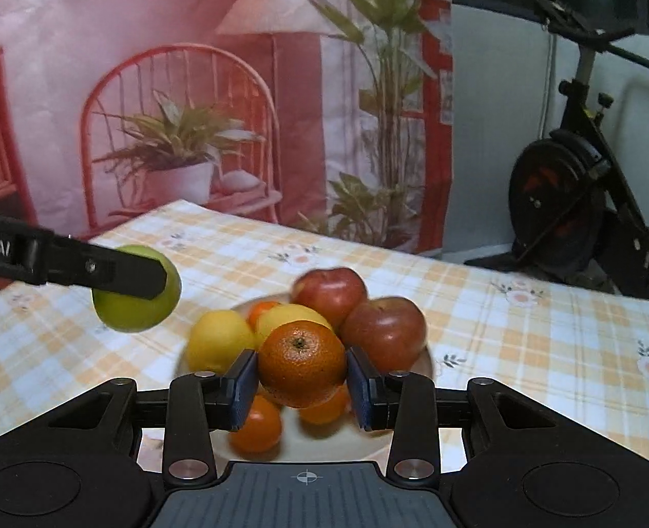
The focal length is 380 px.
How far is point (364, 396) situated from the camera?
0.10 metres

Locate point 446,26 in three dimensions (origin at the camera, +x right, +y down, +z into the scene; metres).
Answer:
(0.328, -0.617, 0.827)

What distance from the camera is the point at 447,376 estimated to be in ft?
0.96

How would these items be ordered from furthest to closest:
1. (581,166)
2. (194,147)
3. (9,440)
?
(581,166), (194,147), (9,440)

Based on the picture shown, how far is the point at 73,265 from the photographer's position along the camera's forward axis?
118mm

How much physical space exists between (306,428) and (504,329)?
212 millimetres

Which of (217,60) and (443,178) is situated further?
(443,178)

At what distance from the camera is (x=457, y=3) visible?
3.714ft

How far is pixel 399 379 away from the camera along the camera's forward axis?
99 mm

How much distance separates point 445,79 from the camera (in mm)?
893

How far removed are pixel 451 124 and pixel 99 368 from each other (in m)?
0.98

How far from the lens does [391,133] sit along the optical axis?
89.8 cm

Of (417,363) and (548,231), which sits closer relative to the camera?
(417,363)

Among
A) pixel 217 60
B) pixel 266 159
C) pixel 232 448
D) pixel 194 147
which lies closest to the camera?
pixel 232 448

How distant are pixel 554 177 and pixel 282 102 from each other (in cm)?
92.9

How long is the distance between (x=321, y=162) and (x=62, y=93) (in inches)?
22.92

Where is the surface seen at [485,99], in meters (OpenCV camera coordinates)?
(0.634, -0.636, 1.307)

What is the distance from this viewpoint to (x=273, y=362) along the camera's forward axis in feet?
0.43

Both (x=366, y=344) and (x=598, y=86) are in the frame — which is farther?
(x=598, y=86)

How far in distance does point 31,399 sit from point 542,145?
4.745ft

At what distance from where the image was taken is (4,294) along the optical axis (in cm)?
41.0

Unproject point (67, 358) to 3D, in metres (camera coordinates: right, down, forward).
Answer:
(-0.253, 0.093, 0.309)

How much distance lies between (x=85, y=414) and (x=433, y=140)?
3.322 ft
